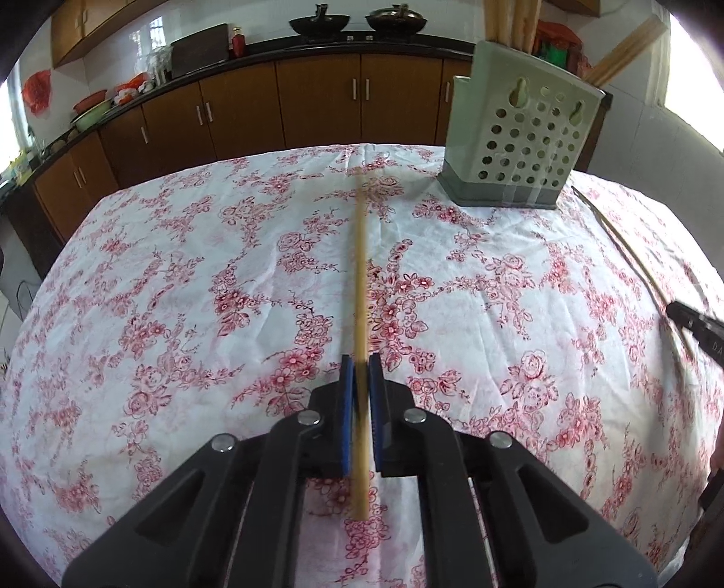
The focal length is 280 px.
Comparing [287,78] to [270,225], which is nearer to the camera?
[270,225]

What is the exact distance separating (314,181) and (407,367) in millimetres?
193

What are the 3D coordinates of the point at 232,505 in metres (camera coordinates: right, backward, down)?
(-0.033, -0.050, 0.054)

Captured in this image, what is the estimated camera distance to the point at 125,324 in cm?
14.4

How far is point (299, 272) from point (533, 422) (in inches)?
6.34

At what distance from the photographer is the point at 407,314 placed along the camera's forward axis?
15.2 cm

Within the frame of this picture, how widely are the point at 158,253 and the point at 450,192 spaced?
0.262 meters

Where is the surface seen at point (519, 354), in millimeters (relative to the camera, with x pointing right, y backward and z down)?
(88, -134, 33)

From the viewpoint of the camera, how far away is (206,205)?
0.745ft

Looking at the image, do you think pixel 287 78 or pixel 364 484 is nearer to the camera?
pixel 364 484

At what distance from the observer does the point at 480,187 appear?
21.2 centimetres

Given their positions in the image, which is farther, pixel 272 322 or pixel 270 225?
pixel 270 225

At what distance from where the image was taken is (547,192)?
219 millimetres

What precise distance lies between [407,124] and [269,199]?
1.255 metres

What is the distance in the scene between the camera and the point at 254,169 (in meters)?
0.270

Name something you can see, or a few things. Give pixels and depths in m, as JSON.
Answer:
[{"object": "holder", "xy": [516, 136], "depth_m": 0.170}]

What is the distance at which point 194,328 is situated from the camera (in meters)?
0.145

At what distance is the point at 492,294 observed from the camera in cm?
16.1
